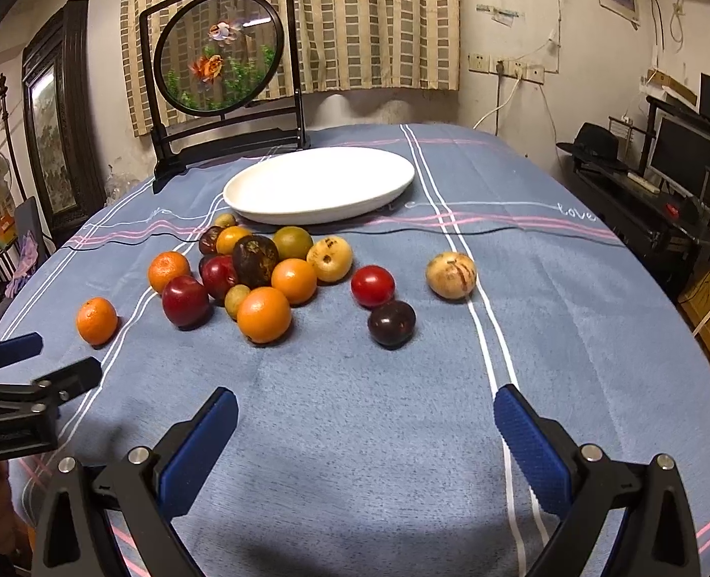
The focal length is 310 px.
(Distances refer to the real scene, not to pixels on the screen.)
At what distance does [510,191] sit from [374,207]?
0.194 m

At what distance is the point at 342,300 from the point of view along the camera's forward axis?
23.9 cm

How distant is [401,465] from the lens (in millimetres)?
136

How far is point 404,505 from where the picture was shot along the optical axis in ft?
0.389

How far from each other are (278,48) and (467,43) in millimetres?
870

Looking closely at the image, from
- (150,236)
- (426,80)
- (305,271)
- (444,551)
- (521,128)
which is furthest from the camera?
(521,128)

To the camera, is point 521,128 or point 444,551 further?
point 521,128

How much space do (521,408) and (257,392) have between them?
0.487 feet

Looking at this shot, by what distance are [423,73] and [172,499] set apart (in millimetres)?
1216

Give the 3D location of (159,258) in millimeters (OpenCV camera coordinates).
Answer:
(-192, -31, 257)

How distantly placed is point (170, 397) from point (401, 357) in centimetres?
15.8

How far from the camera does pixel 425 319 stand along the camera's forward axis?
214 millimetres

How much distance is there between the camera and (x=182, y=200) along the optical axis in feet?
1.496

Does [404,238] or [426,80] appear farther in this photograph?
[426,80]

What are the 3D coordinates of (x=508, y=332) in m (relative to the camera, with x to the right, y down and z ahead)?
(0.107, 0.030, 0.194)

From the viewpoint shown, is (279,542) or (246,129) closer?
(279,542)

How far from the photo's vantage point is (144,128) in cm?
105.2

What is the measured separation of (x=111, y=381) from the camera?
182mm

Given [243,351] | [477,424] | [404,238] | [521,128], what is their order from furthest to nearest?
[521,128], [404,238], [243,351], [477,424]

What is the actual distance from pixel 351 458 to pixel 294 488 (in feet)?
0.113

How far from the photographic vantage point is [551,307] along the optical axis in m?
0.205

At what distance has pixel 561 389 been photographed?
0.499ft

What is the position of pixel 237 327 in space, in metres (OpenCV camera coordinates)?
(-0.089, 0.029, 0.221)
